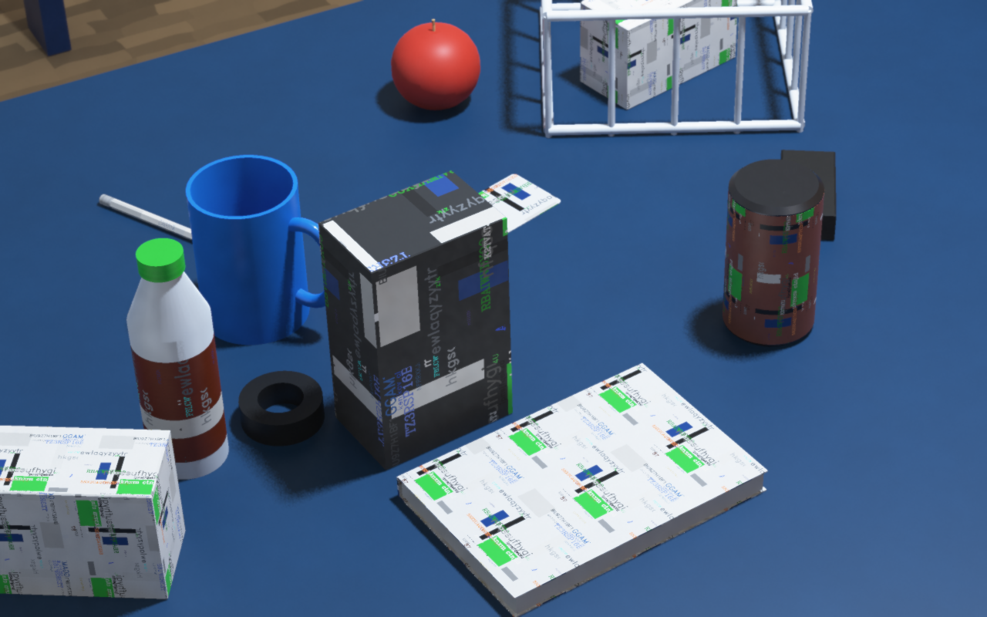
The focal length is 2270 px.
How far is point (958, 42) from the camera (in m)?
1.936
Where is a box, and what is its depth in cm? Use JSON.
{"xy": [652, 48], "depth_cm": 184.9}
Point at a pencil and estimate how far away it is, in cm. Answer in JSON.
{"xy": [146, 216], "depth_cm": 175.4}
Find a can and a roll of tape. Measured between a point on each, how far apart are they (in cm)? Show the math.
Can: pixel (772, 251), depth ≈ 156.2 cm
Roll of tape: pixel (285, 422), depth ≈ 153.8 cm
Difference in the image plane ≈ 35.3 cm
Depth difference = 156.2 − 153.8 = 2.4 cm
Total distance = √(difference in the image plane² + depth difference²) = √(35.3² + 2.4²) = 35.4 cm
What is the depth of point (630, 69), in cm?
184.3
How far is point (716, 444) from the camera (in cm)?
151.1
